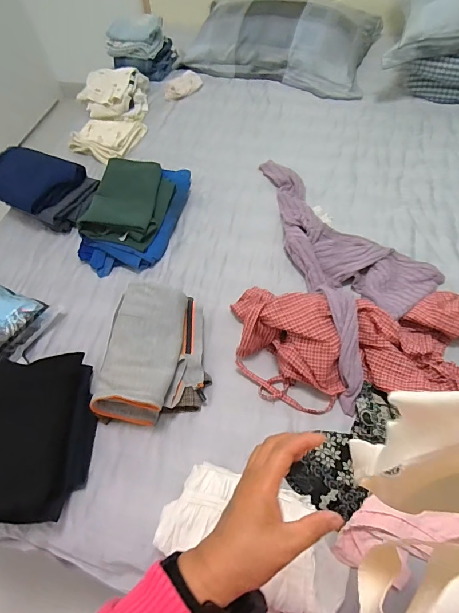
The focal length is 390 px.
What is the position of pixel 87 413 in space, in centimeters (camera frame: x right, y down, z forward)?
(-28.9, 21.7, 78.3)

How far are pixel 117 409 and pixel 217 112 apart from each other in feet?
3.74

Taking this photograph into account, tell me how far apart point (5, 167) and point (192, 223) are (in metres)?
0.56

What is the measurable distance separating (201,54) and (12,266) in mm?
1095

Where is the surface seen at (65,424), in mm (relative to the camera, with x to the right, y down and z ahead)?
(-314, 227, 739)

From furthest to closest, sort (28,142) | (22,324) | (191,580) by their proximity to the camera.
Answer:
(28,142), (22,324), (191,580)

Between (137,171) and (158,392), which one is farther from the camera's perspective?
(137,171)

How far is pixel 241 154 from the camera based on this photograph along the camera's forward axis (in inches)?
50.23

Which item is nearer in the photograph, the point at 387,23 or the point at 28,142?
the point at 387,23

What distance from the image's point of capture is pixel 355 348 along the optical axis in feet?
2.56

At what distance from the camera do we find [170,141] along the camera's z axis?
53.13 inches

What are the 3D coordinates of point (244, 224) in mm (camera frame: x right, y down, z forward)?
(41, -231, 1092)

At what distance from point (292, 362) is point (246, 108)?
105.4 centimetres

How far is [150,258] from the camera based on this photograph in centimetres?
100.4

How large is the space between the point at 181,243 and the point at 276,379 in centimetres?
47.6

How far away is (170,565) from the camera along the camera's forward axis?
30.2 cm

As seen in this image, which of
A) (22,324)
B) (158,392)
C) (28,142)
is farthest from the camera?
(28,142)

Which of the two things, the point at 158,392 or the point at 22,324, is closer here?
the point at 158,392

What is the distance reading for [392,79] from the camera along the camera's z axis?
1484 mm

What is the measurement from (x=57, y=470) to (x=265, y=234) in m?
0.74

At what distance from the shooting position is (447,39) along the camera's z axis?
3.814 feet

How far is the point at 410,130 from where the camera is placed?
1266 mm

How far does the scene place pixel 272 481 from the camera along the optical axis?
323mm
